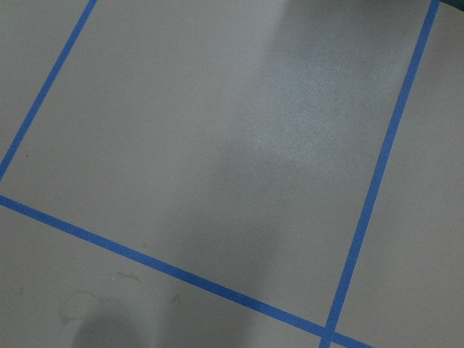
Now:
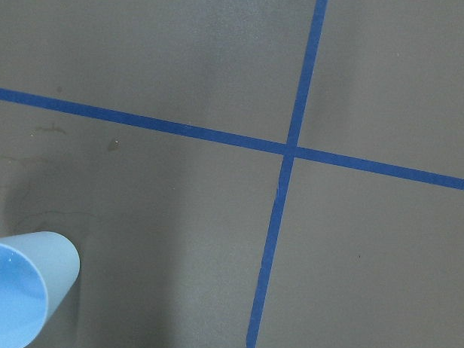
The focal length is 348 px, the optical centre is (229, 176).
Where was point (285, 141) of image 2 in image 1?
[324, 325]
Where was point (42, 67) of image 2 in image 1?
[136, 225]
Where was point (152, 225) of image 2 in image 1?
out of view
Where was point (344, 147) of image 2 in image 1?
[378, 340]
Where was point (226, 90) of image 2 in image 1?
[278, 270]
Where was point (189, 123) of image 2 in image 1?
[242, 293]
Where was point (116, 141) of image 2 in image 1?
[179, 297]
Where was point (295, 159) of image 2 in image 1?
[332, 343]
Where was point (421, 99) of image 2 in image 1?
[453, 308]
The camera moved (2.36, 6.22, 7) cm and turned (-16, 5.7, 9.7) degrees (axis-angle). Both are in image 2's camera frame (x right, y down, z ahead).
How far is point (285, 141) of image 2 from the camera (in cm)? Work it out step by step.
Same point in image 1: (324, 325)
Lens distortion: small
Corrected for the turn = (324, 325) rotated by (16, -5.7, -9.7) degrees = (296, 205)
Disparity in y = 205 - 141 = 64 px
Pixels from centre = 205 - 176 = 29 px
Depth = (focal length × move down - pixels from centre × move ahead) / disparity = (348 × 6.22 - 29 × 7) / 64 = (2164.56 - 203) / 64 = 1961.56 / 64 = 30.6 cm
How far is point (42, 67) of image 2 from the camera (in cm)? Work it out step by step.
Same point in image 1: (136, 225)
Lens distortion: small
Corrected for the turn = (136, 225) rotated by (16, -5.7, -9.7) degrees = (100, 146)
Disparity in y = 146 - 67 = 79 px
Pixels from centre = 146 - 176 = -30 px
Depth = (focal length × move down - pixels from centre × move ahead) / disparity = (348 × 6.22 - (-30) × 7) / 79 = (2164.56 - (-210)) / 79 = 2374.56 / 79 = 30.1 cm
